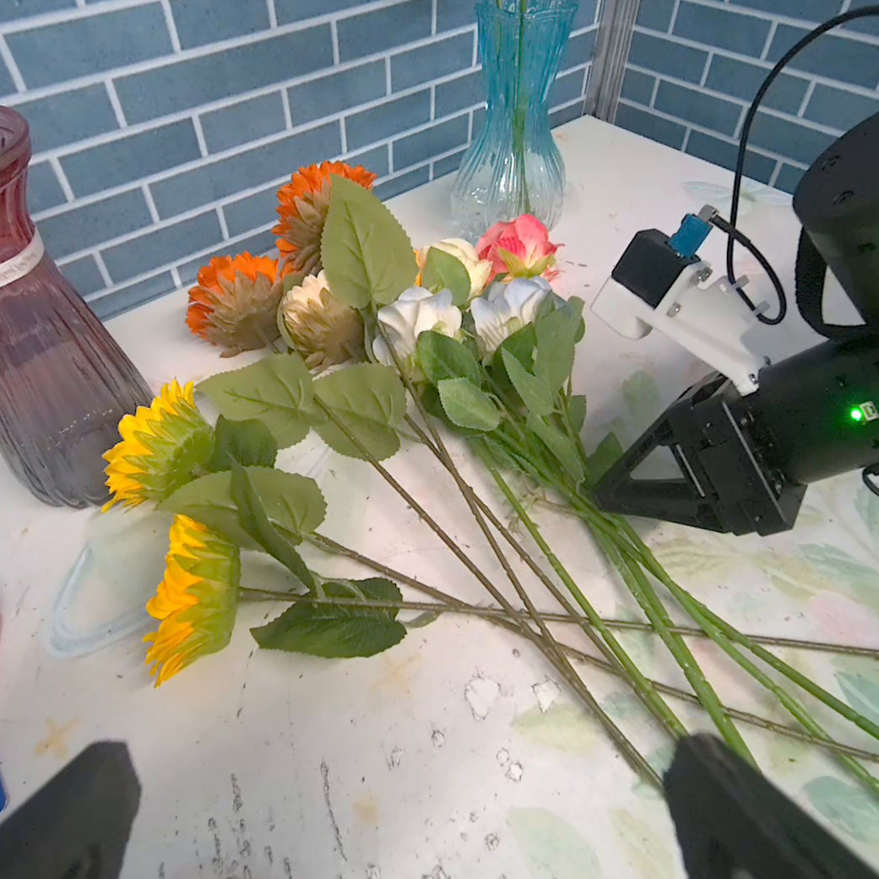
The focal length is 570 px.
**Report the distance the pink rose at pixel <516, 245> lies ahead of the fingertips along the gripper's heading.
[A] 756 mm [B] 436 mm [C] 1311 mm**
[B] 436 mm

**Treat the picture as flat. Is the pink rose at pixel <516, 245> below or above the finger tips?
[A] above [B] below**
[A] above

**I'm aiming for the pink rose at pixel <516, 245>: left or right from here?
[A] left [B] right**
[B] right

